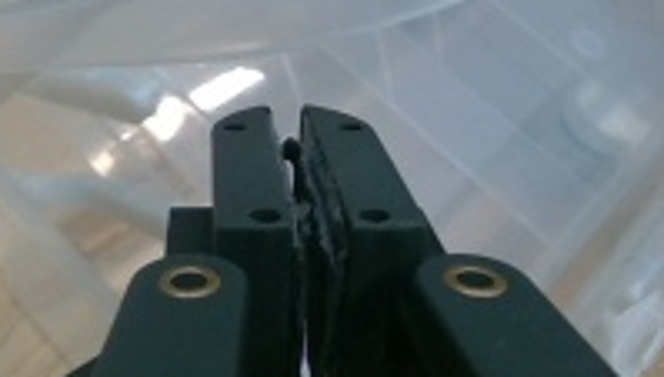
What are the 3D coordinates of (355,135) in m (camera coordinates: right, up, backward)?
(0.003, 0.008, -0.110)

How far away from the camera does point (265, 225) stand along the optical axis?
0.086 meters

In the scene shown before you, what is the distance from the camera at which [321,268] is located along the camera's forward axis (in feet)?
0.307

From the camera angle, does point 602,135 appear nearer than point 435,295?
No

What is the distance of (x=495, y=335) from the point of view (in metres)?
0.070

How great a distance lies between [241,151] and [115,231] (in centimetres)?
22.1

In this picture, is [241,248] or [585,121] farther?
[585,121]

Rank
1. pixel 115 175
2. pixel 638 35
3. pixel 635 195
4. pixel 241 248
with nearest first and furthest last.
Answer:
pixel 241 248, pixel 115 175, pixel 635 195, pixel 638 35

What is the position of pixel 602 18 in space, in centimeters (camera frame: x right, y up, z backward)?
(17.2, 11.0, -49.3)

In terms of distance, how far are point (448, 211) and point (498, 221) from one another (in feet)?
0.086

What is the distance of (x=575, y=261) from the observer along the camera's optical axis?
375 mm

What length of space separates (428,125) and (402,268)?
0.317 meters

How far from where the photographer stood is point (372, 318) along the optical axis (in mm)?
87

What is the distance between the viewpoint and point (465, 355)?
0.067m

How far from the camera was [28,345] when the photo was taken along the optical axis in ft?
0.893

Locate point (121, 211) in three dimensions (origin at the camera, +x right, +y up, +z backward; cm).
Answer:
(-9.4, -1.0, -31.2)

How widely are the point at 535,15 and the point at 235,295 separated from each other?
44.0 cm

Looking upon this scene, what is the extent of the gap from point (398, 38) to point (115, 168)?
190mm

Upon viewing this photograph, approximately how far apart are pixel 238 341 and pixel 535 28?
437mm

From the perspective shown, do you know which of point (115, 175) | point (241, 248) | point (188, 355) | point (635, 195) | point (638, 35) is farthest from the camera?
point (638, 35)

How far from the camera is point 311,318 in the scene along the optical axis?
9.4 cm

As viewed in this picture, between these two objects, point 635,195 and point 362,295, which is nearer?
point 362,295

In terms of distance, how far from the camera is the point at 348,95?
1.284 feet
